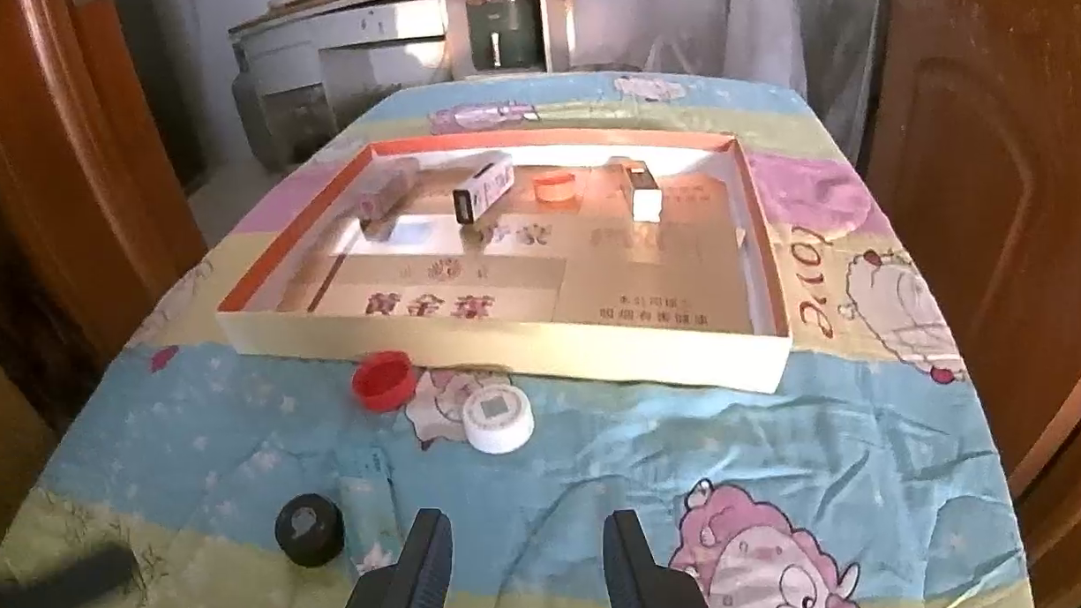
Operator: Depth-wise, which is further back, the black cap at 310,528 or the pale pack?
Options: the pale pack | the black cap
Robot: the pale pack
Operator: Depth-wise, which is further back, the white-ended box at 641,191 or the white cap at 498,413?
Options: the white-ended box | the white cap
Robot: the white-ended box
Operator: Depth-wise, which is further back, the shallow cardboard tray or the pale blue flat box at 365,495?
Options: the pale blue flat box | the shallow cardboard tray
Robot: the shallow cardboard tray
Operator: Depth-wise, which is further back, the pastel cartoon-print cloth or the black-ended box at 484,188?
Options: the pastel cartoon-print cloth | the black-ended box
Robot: the black-ended box
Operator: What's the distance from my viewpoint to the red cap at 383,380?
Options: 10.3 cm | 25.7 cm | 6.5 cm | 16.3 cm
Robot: 25.7 cm
